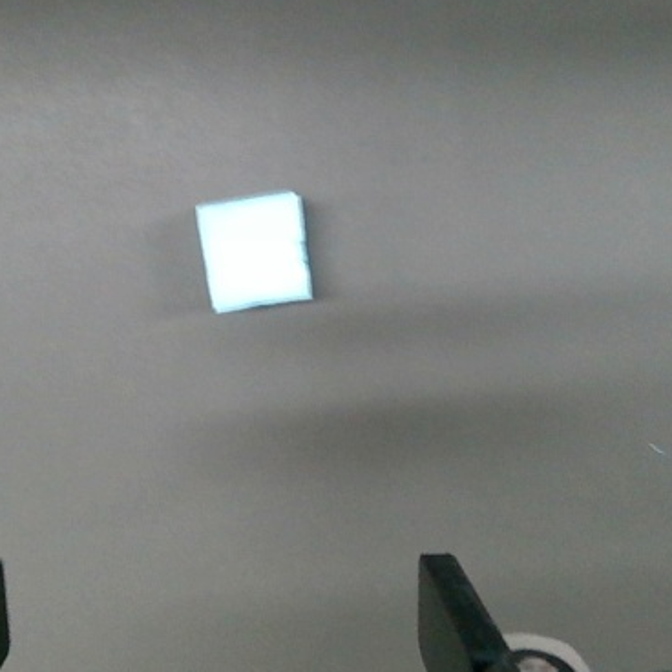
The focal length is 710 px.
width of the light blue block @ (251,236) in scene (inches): 2
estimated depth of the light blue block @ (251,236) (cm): 41
